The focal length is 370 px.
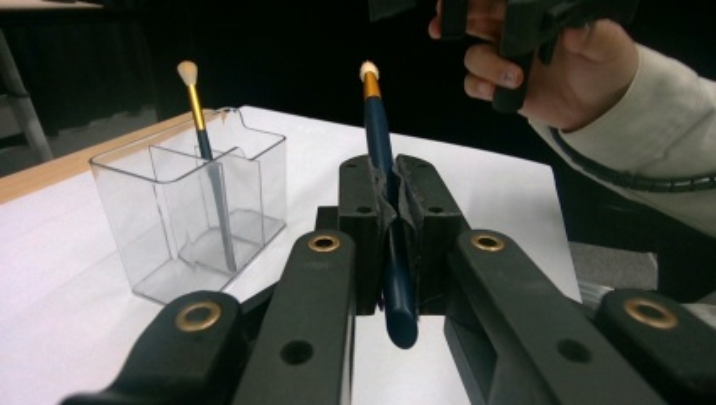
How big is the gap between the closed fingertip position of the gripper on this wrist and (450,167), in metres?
0.39

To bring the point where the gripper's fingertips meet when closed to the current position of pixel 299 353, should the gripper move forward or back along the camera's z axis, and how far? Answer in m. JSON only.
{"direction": "back", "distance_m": 0.055}

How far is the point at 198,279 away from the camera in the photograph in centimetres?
24.1

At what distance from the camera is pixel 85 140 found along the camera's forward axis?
2052 mm

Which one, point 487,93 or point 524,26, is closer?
point 524,26

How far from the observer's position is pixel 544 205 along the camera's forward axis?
0.41 meters

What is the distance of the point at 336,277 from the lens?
0.07 metres

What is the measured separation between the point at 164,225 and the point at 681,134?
359 millimetres

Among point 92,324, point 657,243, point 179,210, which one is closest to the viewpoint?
point 179,210

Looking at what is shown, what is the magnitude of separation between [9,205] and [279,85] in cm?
74.2

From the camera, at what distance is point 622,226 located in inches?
16.21

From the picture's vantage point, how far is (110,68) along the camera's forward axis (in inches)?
82.71

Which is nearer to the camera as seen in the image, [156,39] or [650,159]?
[650,159]

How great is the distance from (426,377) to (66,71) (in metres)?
2.42

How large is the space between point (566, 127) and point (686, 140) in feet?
0.27

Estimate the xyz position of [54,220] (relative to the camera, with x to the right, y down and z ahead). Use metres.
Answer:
(-0.271, 0.016, 0.324)

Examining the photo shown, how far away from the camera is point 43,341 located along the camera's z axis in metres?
0.22

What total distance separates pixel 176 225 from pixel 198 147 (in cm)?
9.0

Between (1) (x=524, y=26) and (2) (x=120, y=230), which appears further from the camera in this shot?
(2) (x=120, y=230)

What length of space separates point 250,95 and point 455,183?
82.3 centimetres

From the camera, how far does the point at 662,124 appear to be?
0.859 feet

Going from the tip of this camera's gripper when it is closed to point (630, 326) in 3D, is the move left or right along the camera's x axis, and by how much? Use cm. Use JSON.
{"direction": "right", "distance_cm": 3.7}

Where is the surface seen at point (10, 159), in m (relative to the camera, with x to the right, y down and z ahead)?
(-1.418, -0.177, 1.486)

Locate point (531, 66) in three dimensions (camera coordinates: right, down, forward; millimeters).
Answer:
(126, -99, 265)

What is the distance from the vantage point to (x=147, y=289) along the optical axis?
252mm

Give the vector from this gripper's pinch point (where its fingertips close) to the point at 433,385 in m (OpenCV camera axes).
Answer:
(0.039, 0.113, 0.107)

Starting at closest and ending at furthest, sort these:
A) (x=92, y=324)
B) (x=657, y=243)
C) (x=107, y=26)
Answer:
(x=92, y=324) < (x=657, y=243) < (x=107, y=26)
